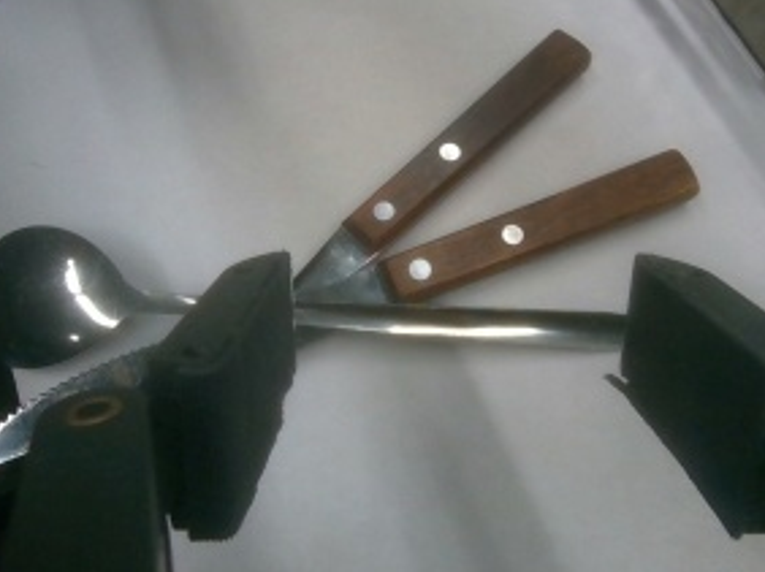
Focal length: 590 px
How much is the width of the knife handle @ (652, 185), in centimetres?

Just about 1.4 centimetres.

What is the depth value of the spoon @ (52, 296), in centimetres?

It's roughly 14.9 centimetres from the lens.

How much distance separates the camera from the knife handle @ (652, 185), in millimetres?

Its depth is about 170 millimetres.

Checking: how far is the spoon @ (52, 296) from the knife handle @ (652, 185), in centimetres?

It's about 16.5 centimetres.

